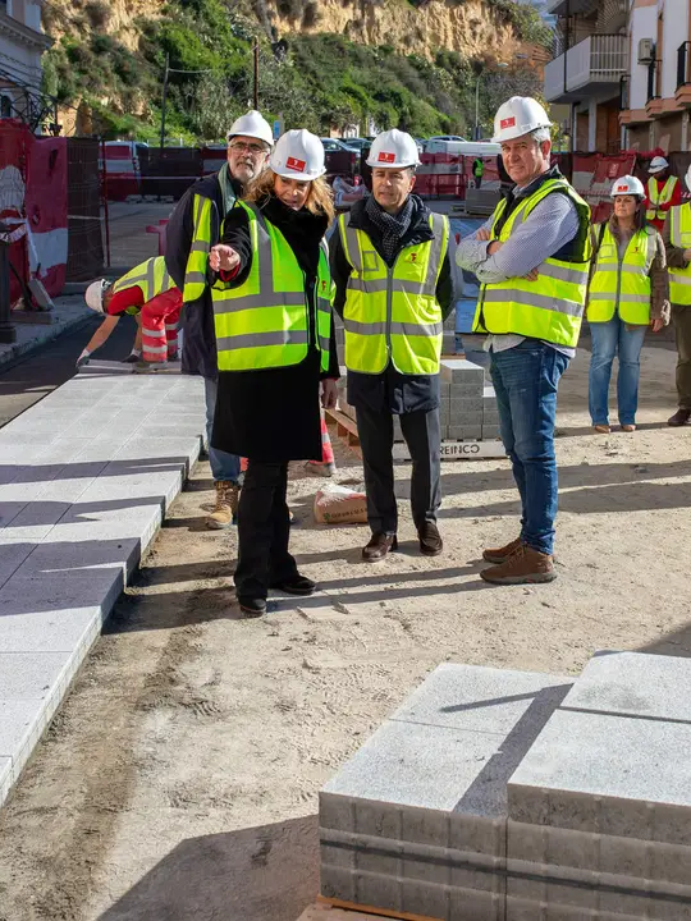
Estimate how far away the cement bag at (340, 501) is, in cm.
770.3
